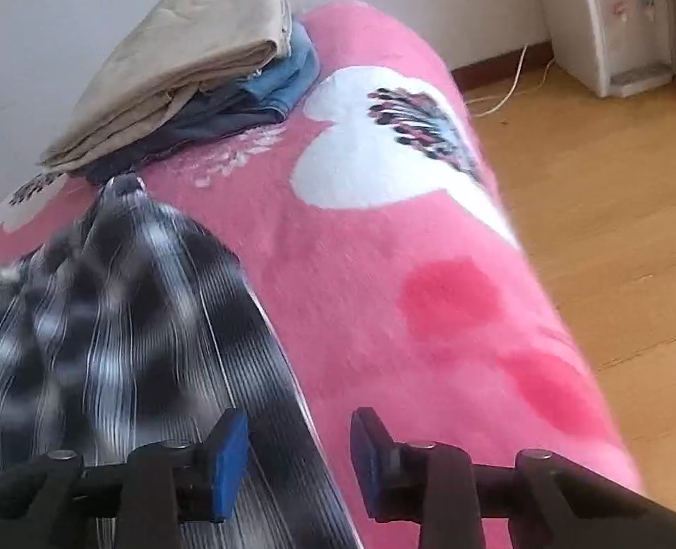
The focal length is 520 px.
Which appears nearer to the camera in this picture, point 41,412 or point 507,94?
point 41,412

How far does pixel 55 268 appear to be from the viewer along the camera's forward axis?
350mm

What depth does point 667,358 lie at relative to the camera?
0.627 metres

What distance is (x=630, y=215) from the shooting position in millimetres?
812

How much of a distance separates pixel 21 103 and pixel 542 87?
1.319 m

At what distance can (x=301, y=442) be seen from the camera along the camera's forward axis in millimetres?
183

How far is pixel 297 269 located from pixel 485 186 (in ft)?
0.431

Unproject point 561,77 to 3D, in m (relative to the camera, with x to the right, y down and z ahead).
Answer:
(0.547, -0.479, 1.152)

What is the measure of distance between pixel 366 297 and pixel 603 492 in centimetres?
17.0

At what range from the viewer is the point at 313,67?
0.427 m

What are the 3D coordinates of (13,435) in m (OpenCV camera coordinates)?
(-0.174, 0.085, 0.238)

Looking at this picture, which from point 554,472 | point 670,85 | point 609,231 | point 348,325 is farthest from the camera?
point 670,85

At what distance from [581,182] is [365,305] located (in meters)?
0.821

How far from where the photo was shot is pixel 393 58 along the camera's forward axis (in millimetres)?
437

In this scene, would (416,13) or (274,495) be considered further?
(416,13)

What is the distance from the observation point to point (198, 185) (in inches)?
14.57

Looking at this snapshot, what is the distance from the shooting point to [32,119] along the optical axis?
3.974 ft

